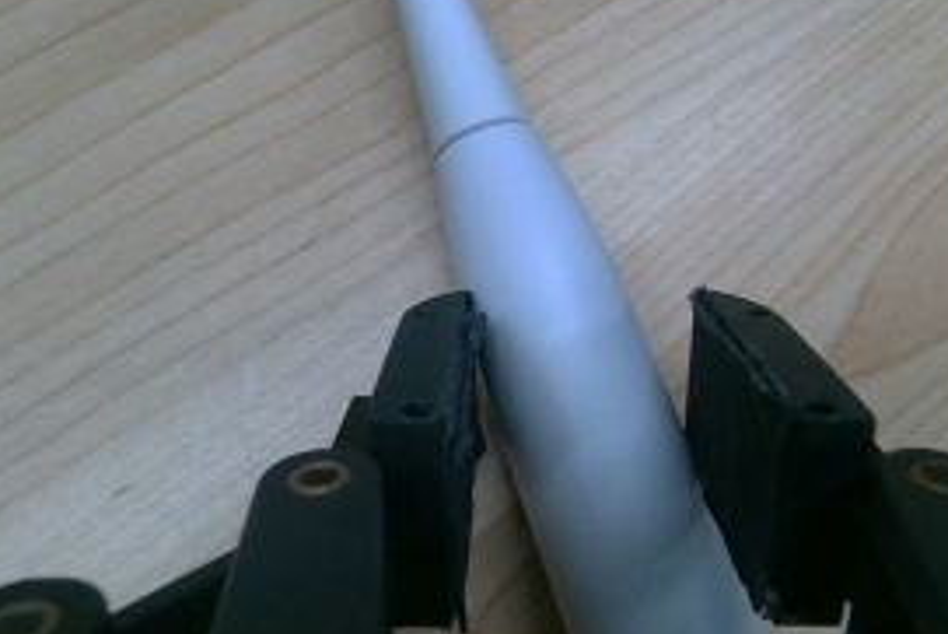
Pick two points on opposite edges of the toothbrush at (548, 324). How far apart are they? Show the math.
Actual size ~ 1.8 cm
Edges: (487, 349), (623, 294)
Apparent size = sqrt((623 - 487)**2 + (349 - 294)**2) = 147 px
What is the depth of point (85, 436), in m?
0.116
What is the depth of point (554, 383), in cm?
9.0
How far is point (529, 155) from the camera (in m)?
0.099
